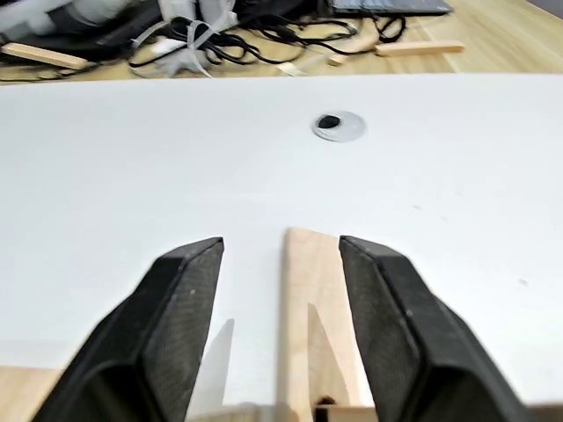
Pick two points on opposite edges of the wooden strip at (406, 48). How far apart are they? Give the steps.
Physical size ~ 13.9 cm
Edges: (376, 50), (462, 45)
Size in the image = sqrt((462 - 376)**2 + (50 - 45)**2) = 86 px
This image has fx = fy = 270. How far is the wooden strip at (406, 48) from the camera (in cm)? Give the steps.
Depth = focal length * physical size / size in the image = 270 * 13.9 / 86 = 43.6 cm
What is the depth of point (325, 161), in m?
0.258
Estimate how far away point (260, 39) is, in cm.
49.3
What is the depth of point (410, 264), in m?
0.071
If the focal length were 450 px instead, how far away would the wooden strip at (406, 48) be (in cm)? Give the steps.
Depth = focal length * physical size / size in the image = 450 * 13.9 / 86 = 72.7 cm
